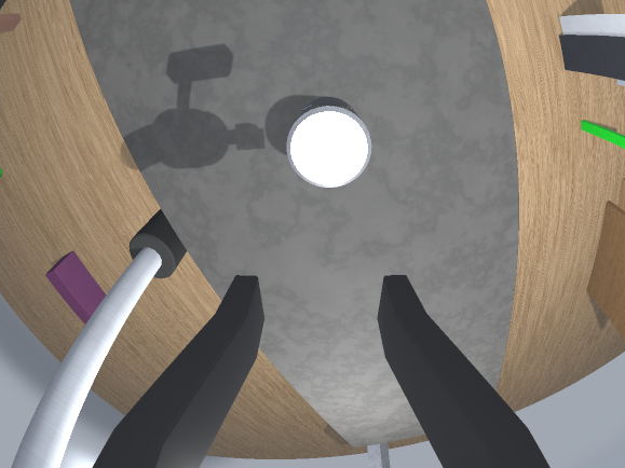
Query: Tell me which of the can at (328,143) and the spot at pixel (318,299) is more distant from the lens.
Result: the spot at pixel (318,299)
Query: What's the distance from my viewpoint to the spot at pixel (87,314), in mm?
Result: approx. 1674 millimetres
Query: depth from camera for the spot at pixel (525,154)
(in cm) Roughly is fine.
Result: approx. 122 centimetres
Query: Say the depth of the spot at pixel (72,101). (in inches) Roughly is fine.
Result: approx. 45 inches
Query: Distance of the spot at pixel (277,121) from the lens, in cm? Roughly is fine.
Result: approx. 33 centimetres
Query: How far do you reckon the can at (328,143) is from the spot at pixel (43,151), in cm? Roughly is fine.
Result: approx. 210 centimetres
